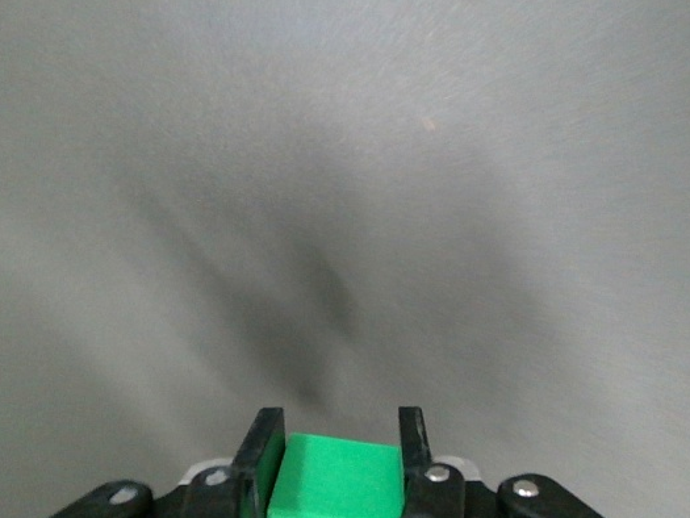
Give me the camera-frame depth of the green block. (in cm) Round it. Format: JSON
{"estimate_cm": 12}

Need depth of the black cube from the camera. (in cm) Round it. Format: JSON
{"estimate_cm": null}

